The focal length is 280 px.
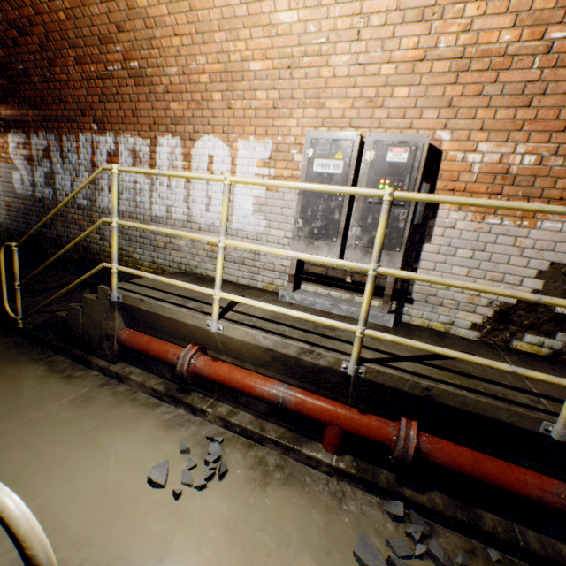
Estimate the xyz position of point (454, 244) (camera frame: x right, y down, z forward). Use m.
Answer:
(1.80, -0.40, 2.97)

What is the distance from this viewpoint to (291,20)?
2.84 meters

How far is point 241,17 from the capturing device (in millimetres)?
2980

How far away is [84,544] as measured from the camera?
64.0 inches

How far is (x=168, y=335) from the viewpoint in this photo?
10.2 ft

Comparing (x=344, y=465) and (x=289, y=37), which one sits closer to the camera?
(x=344, y=465)

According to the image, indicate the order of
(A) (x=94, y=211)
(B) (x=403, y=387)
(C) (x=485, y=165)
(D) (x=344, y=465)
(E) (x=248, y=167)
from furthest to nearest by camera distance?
(A) (x=94, y=211) → (E) (x=248, y=167) → (C) (x=485, y=165) → (D) (x=344, y=465) → (B) (x=403, y=387)

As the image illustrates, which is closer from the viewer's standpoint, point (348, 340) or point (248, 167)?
point (348, 340)

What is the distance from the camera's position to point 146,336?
10.0ft

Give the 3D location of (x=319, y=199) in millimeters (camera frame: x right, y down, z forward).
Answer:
(403, -918, 3107)

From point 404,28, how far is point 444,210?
67.0 inches

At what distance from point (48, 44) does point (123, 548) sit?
19.9ft

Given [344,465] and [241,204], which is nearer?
[344,465]

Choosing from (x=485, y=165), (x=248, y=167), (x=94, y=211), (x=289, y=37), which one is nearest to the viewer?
(x=485, y=165)

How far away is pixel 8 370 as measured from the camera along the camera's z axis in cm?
303

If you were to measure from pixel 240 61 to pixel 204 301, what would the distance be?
2769 millimetres

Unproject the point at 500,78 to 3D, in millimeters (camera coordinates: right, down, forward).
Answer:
(1923, -1806, 2496)

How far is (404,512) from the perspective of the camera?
81.7 inches

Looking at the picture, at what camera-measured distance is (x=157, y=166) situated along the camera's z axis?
421cm

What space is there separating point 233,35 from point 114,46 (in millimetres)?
1823

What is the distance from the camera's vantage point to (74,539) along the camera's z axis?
1644 mm

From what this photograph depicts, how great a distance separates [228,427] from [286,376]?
27.7 inches

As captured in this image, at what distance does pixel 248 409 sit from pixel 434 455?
1585 mm
